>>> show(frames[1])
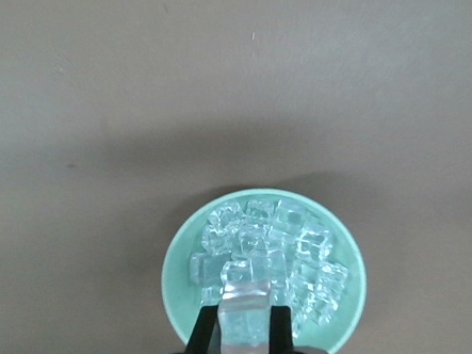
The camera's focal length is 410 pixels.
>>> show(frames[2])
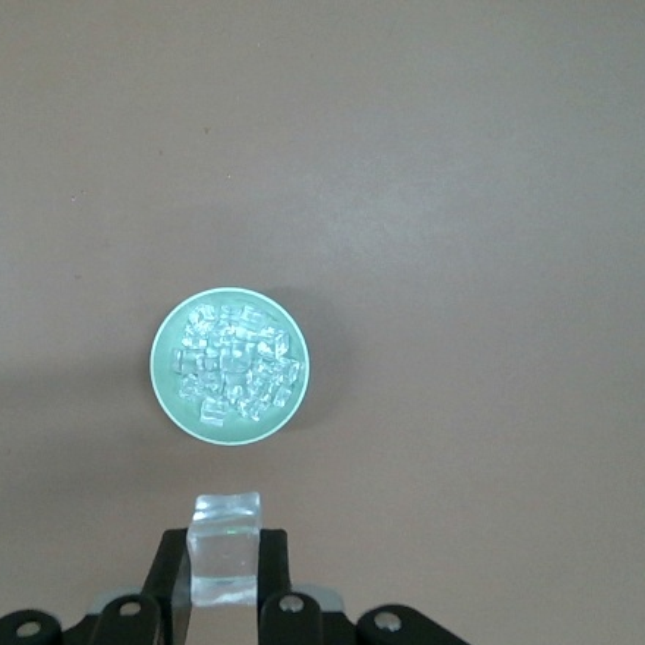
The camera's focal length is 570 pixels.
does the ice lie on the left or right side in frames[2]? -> left
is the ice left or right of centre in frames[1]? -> right
